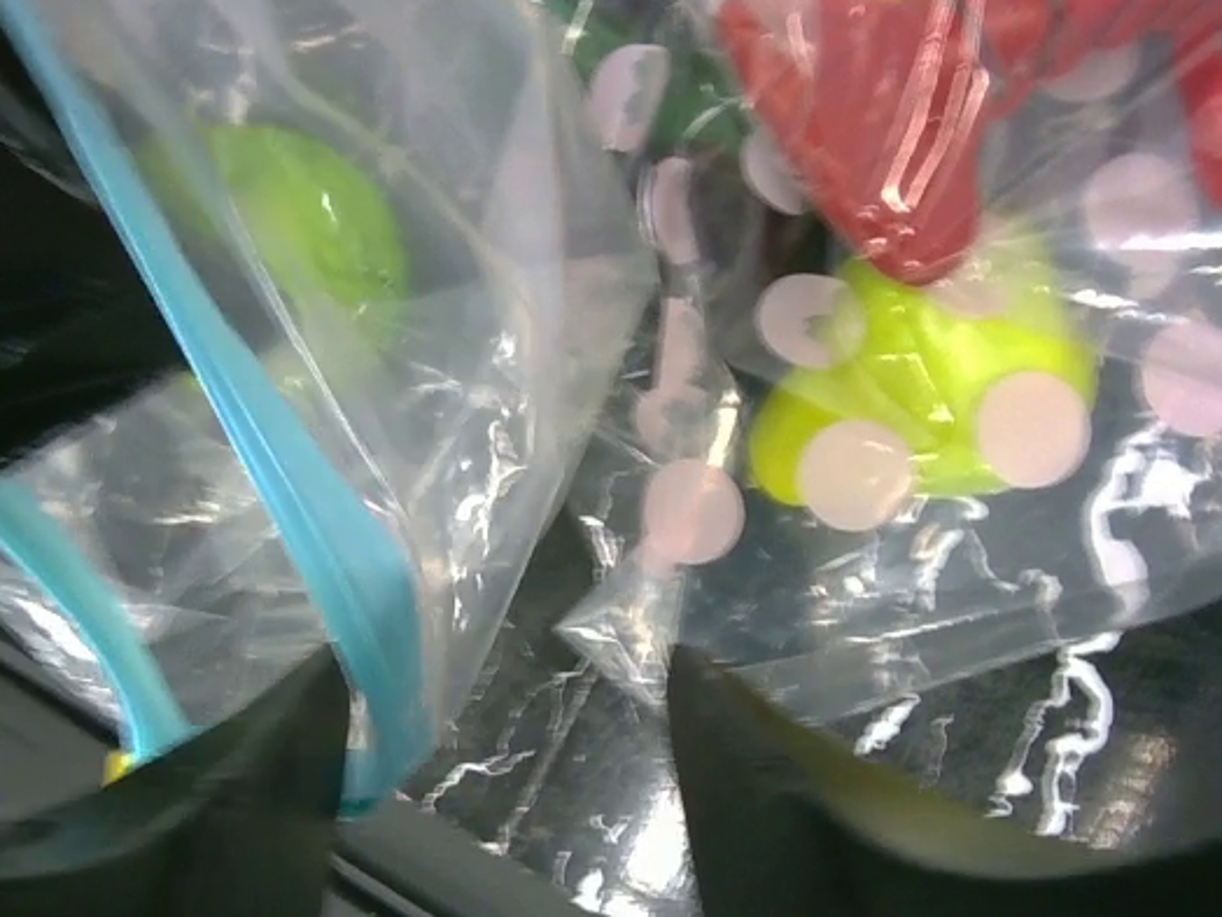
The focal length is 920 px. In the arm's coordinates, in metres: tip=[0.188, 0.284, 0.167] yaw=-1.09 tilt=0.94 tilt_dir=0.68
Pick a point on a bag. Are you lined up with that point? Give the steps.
Bag: pixel (945, 479)
Where the gripper would land if it went straight down: (620, 631)
Offset right in the picture ≈ 0.086 m
Offset up in the picture ≈ 0.040 m
Picture right, in the arm's axes = (cos(yaw), sin(yaw)) = (cos(-1.09), sin(-1.09)) = (0.462, -0.887)
Picture up, in the arm's axes = (-sin(yaw), cos(yaw)) = (0.887, 0.462)
Move = offset right · picture right + offset up · picture up = 0.086 · (0.462, -0.887) + 0.040 · (0.887, 0.462) = (0.075, -0.058) m
Target = tip + move = (0.188, 0.284) + (0.075, -0.058) = (0.263, 0.226) m
Distance to move = √(0.075² + (-0.058)²) = 0.095 m
Lined up (within 0.02 m)? 0.095 ≥ 0.02, so no
